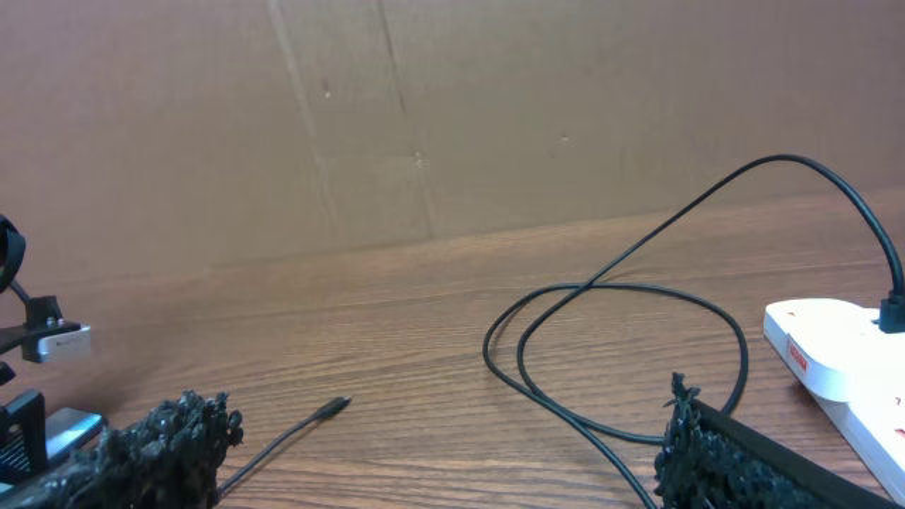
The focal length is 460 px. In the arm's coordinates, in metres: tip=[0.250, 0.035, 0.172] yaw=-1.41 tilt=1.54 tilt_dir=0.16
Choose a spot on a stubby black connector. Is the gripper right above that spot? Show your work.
Stubby black connector: at (894, 304)
Spot straight below the gripper: below the picture
Offset right in the picture ≈ 0.241 m
Offset up in the picture ≈ 0.157 m
Picture right, in the arm's axes = (cos(yaw), sin(yaw)) = (cos(-1.41), sin(-1.41)) = (0.160, -0.987)
Picture up, in the arm's axes = (-sin(yaw), cos(yaw)) = (0.987, 0.160)
Move = offset right × picture right + offset up × picture up = 0.241 × (0.160, -0.987) + 0.157 × (0.987, 0.160) = (0.194, -0.213) m
New position = tip + move = (0.250, 0.035) + (0.194, -0.213) = (0.444, -0.178) m
Length of the move = √(0.194² + (-0.213)²) = 0.288 m
Lined up (within 0.02 m)? 0.288 ≥ 0.02, so no
